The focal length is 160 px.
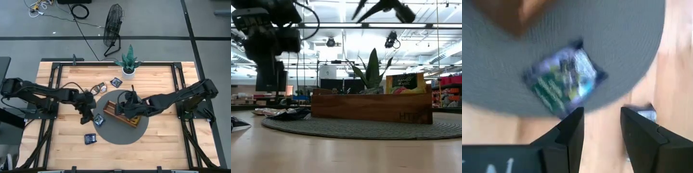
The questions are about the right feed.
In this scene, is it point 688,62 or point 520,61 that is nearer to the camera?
point 520,61

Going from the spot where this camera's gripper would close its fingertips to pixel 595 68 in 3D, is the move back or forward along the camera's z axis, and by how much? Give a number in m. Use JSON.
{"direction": "forward", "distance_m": 0.062}

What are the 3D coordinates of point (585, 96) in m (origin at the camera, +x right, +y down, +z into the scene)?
(0.010, 0.011, 0.173)

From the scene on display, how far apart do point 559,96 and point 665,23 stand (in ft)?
0.74

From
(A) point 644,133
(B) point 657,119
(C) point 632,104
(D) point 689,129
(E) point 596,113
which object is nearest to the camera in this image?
(A) point 644,133

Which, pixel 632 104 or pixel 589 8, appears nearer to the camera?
pixel 589 8

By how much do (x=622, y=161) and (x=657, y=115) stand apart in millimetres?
91

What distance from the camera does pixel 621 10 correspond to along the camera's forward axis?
0.693 ft

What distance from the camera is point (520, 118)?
152 mm

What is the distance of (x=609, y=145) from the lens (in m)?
0.19

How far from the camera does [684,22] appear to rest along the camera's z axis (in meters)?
0.28

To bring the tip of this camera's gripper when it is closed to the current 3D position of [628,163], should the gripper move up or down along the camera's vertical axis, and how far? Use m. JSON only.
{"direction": "down", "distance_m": 0.083}

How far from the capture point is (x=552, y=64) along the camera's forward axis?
0.16 meters

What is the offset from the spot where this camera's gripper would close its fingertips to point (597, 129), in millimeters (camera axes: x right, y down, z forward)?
(6, 31, 78)

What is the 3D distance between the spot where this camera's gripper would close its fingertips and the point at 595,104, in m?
0.07

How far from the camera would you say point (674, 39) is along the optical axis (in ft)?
0.85

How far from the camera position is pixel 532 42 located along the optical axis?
16.0 centimetres

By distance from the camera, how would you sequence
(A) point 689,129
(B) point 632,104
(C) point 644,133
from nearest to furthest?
(C) point 644,133, (B) point 632,104, (A) point 689,129

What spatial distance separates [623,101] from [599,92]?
42mm

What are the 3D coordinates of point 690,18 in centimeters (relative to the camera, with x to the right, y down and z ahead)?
(22.1, -13.4, 28.6)

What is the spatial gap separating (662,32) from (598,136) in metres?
0.20

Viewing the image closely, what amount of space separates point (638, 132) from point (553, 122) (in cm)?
10.8

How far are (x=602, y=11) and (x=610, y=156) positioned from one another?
18.5cm

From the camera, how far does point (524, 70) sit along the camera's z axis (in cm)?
15.5

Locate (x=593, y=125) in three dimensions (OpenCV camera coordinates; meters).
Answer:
(0.019, 0.046, 0.184)

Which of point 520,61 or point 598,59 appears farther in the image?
point 598,59

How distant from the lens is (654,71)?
0.23 metres
